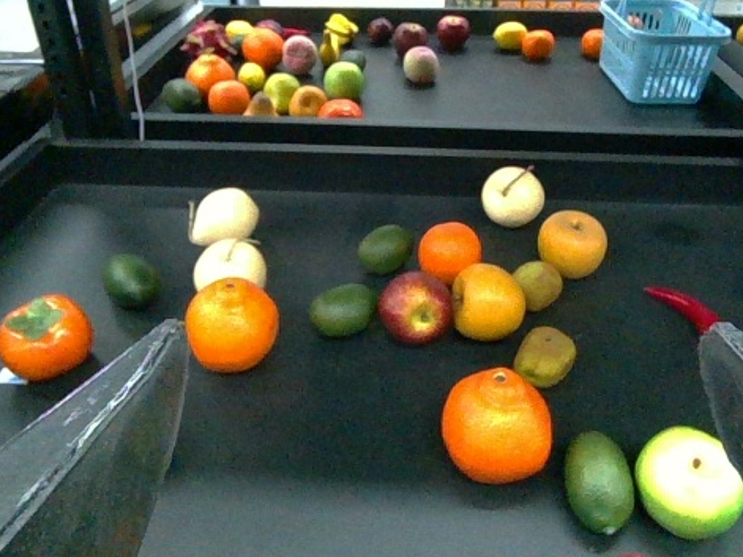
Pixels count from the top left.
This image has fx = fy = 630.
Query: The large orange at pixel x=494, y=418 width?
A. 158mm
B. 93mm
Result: B. 93mm
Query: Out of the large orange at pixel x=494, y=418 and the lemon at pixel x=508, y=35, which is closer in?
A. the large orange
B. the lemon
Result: A. the large orange
